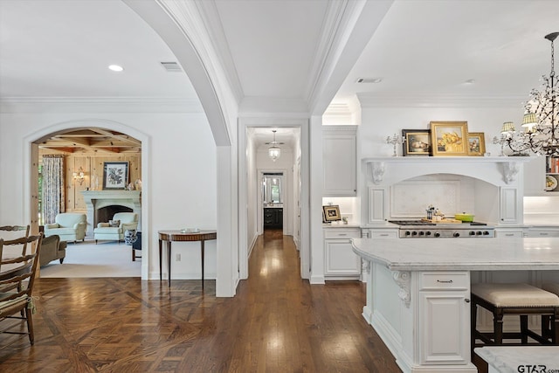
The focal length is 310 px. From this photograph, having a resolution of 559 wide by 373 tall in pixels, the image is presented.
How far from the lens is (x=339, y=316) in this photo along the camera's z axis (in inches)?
140

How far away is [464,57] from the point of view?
359 cm

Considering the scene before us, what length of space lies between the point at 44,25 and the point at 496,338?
4518 mm

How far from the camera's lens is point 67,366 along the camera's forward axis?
2.58 m

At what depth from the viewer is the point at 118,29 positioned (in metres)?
2.85

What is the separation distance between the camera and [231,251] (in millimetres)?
4371

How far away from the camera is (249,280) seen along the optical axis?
501cm

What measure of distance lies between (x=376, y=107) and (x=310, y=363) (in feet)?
13.0

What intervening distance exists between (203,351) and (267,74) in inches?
127

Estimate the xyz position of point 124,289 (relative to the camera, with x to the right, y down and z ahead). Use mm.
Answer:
(-2288, 1521, 4578)

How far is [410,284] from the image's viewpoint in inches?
93.3

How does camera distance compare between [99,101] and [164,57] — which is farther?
[99,101]

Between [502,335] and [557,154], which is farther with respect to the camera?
[557,154]

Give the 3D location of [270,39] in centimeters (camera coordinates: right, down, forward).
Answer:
(-9, -145, 307)

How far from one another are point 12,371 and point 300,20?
12.4 feet

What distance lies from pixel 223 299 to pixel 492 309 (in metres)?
3.04

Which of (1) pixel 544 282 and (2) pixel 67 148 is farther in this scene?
(2) pixel 67 148

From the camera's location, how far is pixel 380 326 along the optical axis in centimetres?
306

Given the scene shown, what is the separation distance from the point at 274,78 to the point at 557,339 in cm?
382

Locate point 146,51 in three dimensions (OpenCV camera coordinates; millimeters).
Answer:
(-1419, -1442, 3305)

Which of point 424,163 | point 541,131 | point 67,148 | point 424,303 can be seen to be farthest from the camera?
point 67,148

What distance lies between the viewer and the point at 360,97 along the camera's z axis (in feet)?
16.3

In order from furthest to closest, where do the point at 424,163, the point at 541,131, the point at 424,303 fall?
the point at 424,163 → the point at 541,131 → the point at 424,303
